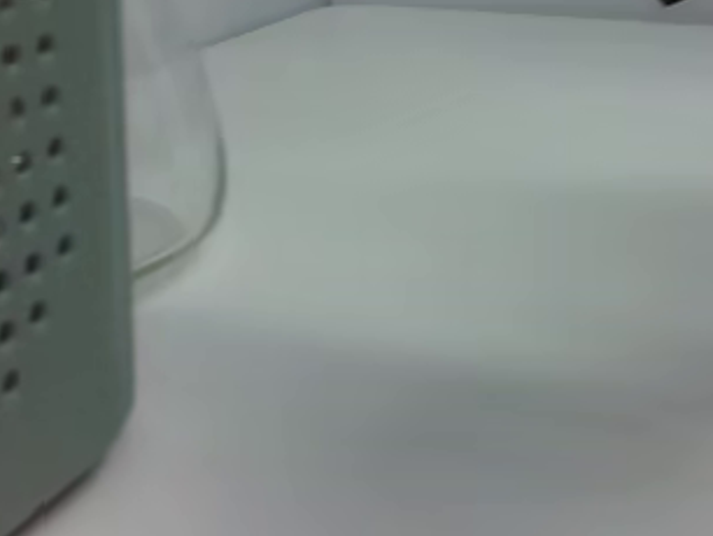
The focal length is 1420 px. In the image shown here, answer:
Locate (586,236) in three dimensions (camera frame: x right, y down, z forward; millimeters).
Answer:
(71, -10, 442)

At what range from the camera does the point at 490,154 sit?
525 millimetres

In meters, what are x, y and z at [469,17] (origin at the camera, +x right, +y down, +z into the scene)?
(0.061, -0.136, 0.765)

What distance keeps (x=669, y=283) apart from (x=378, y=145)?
17.1 cm

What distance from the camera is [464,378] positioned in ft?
1.157

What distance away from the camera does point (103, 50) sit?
0.282 metres

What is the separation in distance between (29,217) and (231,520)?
0.077m

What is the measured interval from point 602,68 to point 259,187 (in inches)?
8.32

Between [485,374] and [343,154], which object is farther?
[343,154]

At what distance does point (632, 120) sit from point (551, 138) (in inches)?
1.60

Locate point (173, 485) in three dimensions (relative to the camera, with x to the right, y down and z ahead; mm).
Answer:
(-40, 47, 310)

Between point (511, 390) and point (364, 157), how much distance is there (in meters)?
0.200

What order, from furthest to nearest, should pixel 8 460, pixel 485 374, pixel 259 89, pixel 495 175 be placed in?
pixel 259 89
pixel 495 175
pixel 485 374
pixel 8 460

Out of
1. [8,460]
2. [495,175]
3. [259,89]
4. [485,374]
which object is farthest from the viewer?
[259,89]

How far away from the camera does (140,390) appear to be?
0.353 m

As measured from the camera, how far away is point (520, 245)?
43.5 cm

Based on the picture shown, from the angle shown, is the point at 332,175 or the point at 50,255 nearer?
the point at 50,255

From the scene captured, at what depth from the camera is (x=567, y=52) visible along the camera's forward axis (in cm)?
67.5

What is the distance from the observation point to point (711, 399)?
1.106 feet

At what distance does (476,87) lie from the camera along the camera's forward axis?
620 millimetres

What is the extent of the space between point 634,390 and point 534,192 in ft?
0.493

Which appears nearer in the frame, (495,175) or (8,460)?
(8,460)

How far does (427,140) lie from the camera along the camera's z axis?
54.5 centimetres
